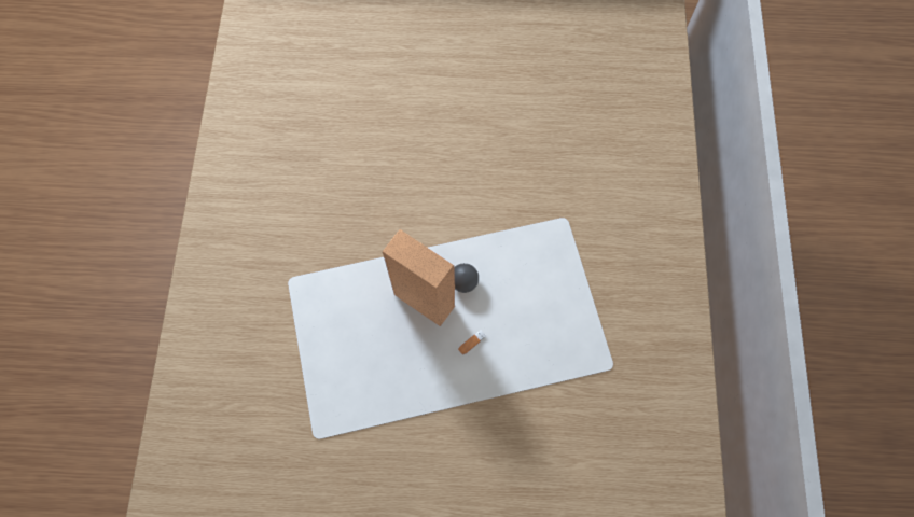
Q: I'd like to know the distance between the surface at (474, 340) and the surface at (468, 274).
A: 0.10 meters
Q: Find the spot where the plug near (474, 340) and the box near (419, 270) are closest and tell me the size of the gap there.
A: 0.04 meters
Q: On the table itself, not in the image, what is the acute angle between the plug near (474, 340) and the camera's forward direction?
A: 51°
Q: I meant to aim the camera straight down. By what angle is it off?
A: 21°
